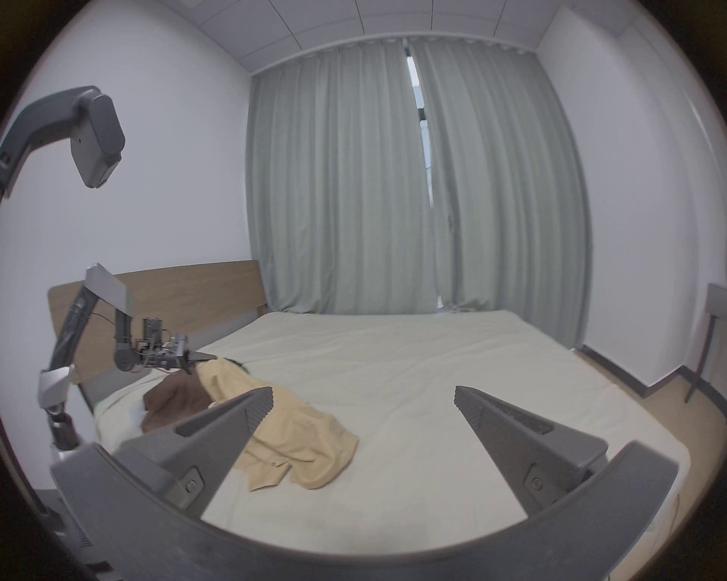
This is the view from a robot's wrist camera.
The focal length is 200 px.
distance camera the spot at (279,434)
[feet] 1.2
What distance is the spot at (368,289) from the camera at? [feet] 4.8
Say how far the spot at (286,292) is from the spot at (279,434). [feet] 4.5
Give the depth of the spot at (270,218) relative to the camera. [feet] 4.9
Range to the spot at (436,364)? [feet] 2.4
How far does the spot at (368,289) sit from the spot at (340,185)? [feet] 2.6
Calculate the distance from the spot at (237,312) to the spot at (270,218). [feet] 2.6
